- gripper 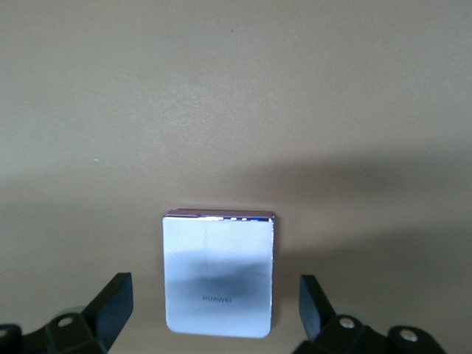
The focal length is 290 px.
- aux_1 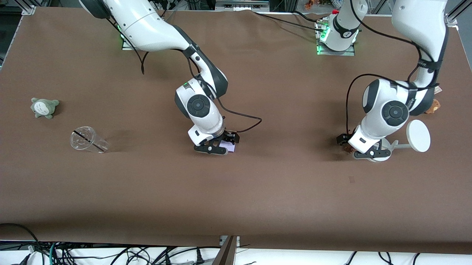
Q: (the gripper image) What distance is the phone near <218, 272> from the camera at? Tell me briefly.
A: Estimated at 18.9 cm.
